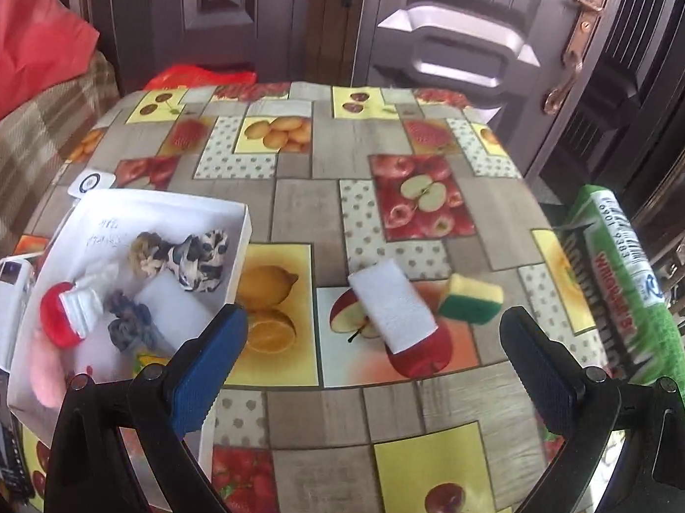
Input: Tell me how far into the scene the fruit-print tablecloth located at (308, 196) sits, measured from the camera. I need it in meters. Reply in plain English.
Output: The camera sees the fruit-print tablecloth located at (308, 196) at a depth of 0.379 m.
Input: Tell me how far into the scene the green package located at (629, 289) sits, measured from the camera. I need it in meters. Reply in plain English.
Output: The camera sees the green package located at (629, 289) at a depth of 0.403 m.
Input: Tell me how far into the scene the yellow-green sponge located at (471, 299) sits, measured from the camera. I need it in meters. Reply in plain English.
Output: The camera sees the yellow-green sponge located at (471, 299) at a depth of 0.273 m.
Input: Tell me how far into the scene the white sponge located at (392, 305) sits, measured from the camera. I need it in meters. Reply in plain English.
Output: The camera sees the white sponge located at (392, 305) at a depth of 0.276 m.
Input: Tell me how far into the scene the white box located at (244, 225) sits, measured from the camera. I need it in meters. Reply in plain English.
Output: The camera sees the white box located at (244, 225) at a depth of 0.283 m.
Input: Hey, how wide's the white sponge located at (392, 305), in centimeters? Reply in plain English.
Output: The span of the white sponge located at (392, 305) from edge to edge is 5.1 cm.
